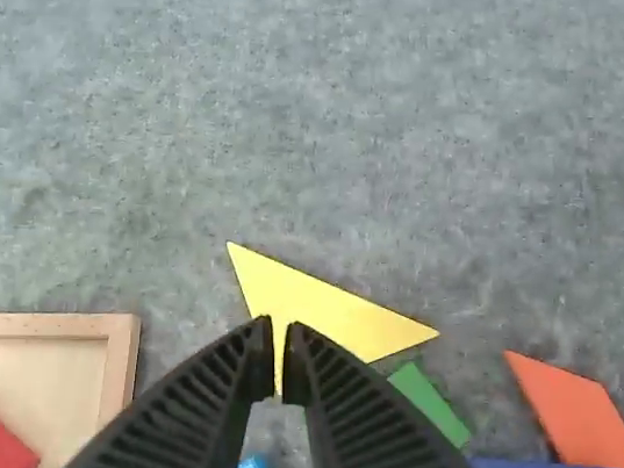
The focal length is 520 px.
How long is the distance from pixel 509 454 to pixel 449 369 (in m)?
0.037

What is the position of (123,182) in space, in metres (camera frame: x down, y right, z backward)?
(-0.024, -0.090, -0.253)

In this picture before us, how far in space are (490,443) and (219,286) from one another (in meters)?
0.126

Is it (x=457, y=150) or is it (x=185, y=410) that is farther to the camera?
(x=457, y=150)

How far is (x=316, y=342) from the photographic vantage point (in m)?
0.120

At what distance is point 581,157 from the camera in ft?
0.767

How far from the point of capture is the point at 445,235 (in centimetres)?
22.7

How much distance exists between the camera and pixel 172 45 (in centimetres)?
28.1

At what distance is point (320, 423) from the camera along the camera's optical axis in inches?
3.72

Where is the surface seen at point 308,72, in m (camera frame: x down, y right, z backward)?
(-0.081, -0.002, -0.266)

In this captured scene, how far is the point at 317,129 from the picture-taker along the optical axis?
25.3cm

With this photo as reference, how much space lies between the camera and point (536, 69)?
25.3 centimetres

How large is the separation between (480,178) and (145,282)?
0.513 feet

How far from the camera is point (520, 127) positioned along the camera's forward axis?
24.2 centimetres

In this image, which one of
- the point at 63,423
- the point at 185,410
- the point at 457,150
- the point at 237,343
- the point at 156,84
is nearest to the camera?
the point at 185,410

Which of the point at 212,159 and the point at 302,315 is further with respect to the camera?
the point at 212,159

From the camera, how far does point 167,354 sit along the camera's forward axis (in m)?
0.220

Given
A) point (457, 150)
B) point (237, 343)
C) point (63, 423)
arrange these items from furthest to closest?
point (457, 150) > point (63, 423) > point (237, 343)

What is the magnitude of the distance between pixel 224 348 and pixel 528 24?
23.4cm

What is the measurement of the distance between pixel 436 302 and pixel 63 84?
220mm

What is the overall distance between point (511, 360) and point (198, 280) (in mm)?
134

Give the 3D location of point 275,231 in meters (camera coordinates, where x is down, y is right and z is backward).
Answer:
(-0.001, -0.016, -0.236)

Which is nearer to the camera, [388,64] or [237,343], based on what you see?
[237,343]
